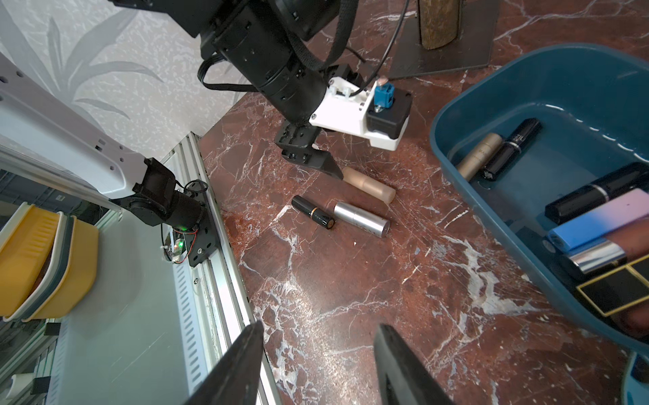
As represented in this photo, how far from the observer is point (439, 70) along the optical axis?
359mm

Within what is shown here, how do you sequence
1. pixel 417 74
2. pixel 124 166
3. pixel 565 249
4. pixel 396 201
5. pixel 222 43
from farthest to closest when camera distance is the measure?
1. pixel 417 74
2. pixel 124 166
3. pixel 396 201
4. pixel 565 249
5. pixel 222 43

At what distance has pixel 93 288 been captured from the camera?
57.4 cm

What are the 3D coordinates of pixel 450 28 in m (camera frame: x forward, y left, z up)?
(0.347, -0.204, 0.250)

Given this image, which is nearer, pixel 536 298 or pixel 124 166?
pixel 536 298

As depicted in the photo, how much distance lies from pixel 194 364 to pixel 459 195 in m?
0.435

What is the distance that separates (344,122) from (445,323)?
0.708 ft

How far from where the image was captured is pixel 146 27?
506mm

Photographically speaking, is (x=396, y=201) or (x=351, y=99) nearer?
(x=351, y=99)

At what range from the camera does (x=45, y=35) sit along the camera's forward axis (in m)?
0.447

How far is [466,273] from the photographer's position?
0.242 metres

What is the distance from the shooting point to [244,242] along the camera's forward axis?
0.404m

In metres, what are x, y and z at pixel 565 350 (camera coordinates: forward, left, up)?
(0.191, -0.209, -0.114)

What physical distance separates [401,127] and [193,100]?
2.092 feet

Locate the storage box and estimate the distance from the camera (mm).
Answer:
[569,70], 233 mm

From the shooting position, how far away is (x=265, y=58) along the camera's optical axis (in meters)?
0.197

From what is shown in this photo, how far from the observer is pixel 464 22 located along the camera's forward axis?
0.373 m

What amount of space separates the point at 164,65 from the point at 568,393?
827 mm

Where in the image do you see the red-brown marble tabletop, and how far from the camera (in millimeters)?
[351,298], 285 millimeters
